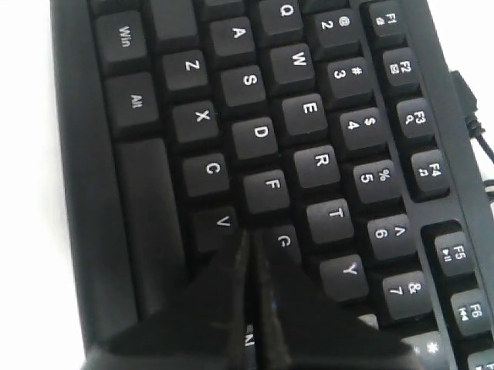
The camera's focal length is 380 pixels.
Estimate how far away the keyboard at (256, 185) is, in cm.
13.1
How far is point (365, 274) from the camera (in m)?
0.13
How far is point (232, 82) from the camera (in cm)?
13.3
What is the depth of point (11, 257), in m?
0.14
